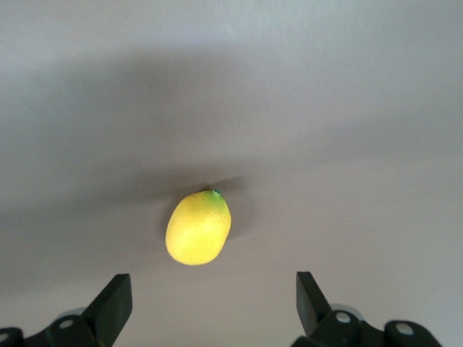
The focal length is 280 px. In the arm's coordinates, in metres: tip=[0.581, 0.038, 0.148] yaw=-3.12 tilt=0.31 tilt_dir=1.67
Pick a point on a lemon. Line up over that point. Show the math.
Lemon: at (199, 228)
Where the gripper would land: (218, 170)
Error right in the image ≈ -0.018 m
Error up in the image ≈ -0.036 m
Image right, in the arm's axes = (cos(yaw), sin(yaw)) = (cos(-3.12), sin(-3.12)) = (-1.000, -0.022)
Image up, in the arm's axes = (-sin(yaw), cos(yaw)) = (0.022, -1.000)
Move = error right · image right + error up · image up = -0.018 · (-1.000, -0.022) + (-0.036) · (0.022, -1.000) = (0.017, 0.036) m
Target = tip + move = (0.581, 0.038) + (0.017, 0.036) = (0.598, 0.074) m
Length of the move = √(0.017² + 0.036²) = 0.040 m
Lined up to begin with (within 0.02 m)? 0.040 ≥ 0.02, so no
